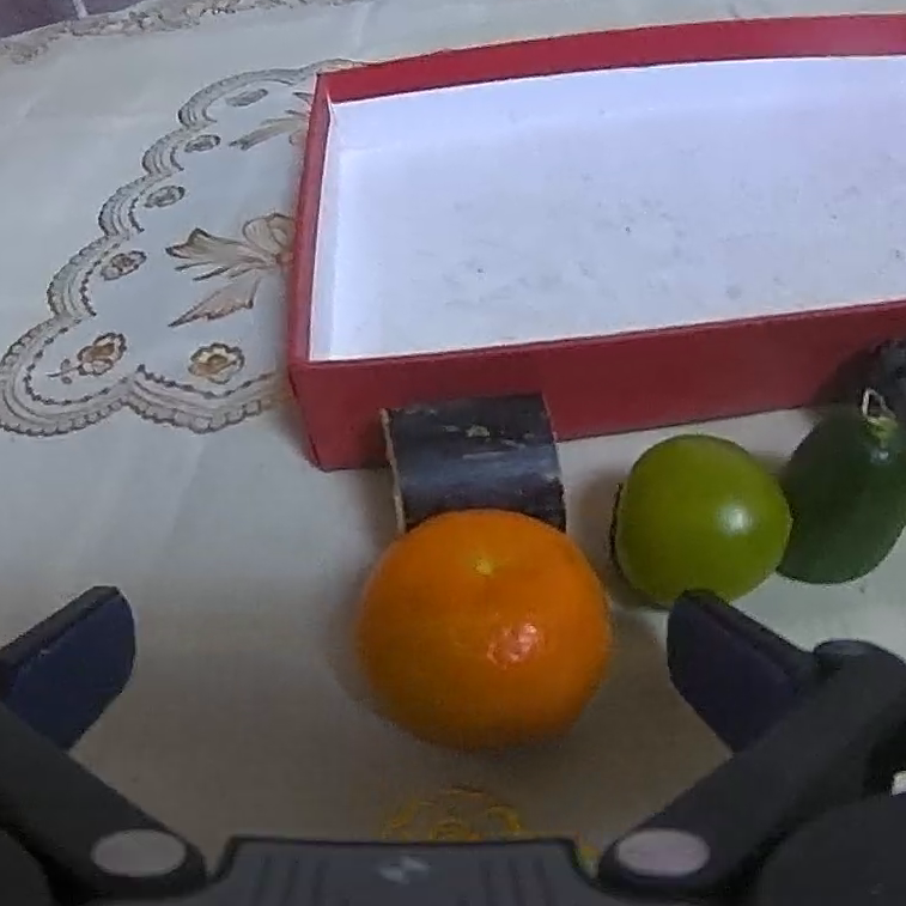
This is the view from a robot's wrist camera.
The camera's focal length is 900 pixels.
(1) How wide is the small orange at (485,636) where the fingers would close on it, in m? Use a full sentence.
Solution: A gripper closing on the small orange at (485,636) needs an opening of about 0.043m.
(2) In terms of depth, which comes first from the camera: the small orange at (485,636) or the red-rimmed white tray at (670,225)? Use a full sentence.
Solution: Measured from the camera, the closer of the small orange at (485,636) and the red-rimmed white tray at (670,225) is the small orange.
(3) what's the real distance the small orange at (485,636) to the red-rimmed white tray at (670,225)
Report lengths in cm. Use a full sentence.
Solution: The small orange at (485,636) and the red-rimmed white tray at (670,225) are 18.0cm apart.
